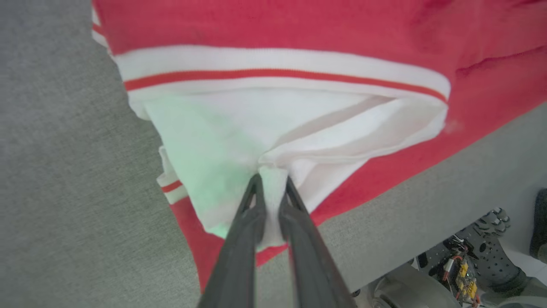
Q1. Range to the point at 336,232?
1: 34.4 centimeters
2: 16.8 centimeters
A1. 2

Q2. Need depth of the point at 351,241 from the camera.
1: 17.2 centimeters
2: 34.9 centimeters
3: 4.2 centimeters
4: 8.5 centimeters
A2. 1

Q3. How much farther away does the point at 376,257 sit than the point at 254,78?
1: 1.8 centimeters
2: 3.5 centimeters
3: 6.7 centimeters
4: 12.8 centimeters
A3. 3

Q4. please estimate depth for the point at 486,170
1: 5.7 centimeters
2: 10.2 centimeters
3: 18.2 centimeters
4: 32.7 centimeters
A4. 3

Q5. In this picture, how far from the camera is the point at 454,276?
1: 38.2 centimeters
2: 56.7 centimeters
A5. 1

Q6. From the point at 336,232, how far is the point at 351,241?
A6. 1.8 centimeters

Q7. distance from camera to the point at 47,31?
1: 14.9 centimeters
2: 9.8 centimeters
A7. 2

